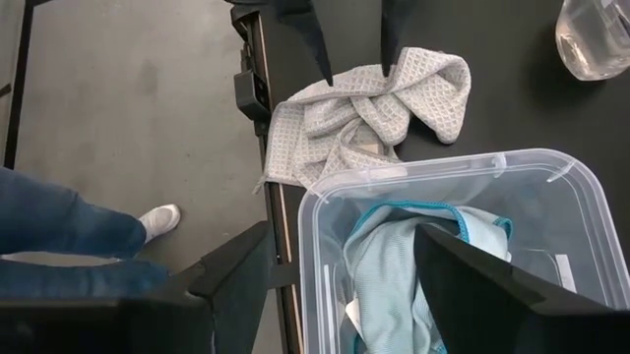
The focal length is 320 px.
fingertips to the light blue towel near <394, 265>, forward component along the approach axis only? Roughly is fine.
11 centimetres from the fingertips.

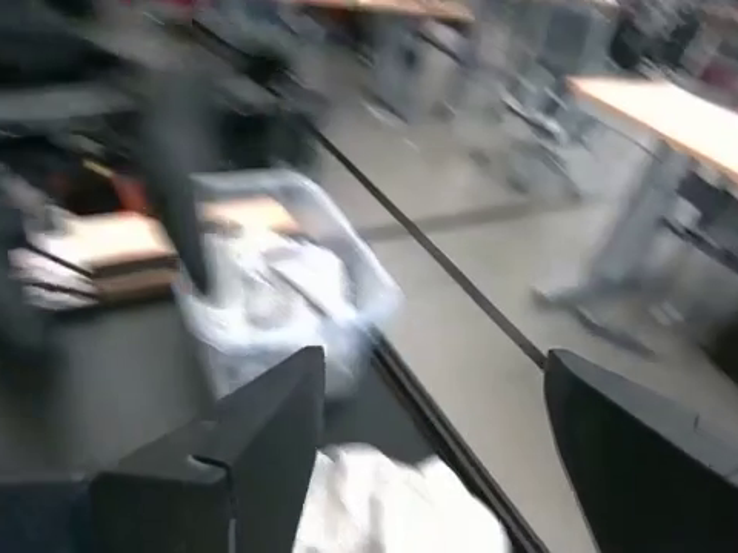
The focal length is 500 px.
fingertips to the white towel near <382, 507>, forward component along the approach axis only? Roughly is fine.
23 centimetres from the fingertips.

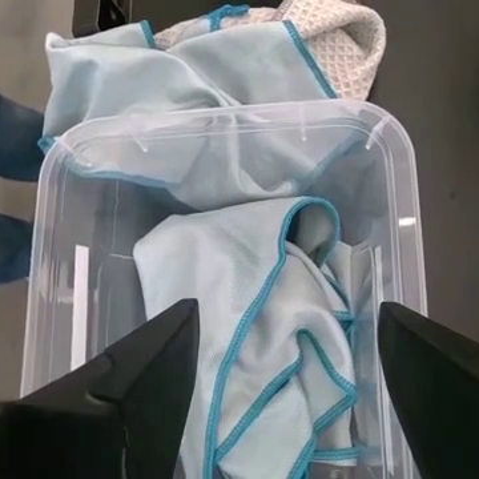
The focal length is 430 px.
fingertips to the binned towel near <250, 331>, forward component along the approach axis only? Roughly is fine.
12 centimetres from the fingertips.

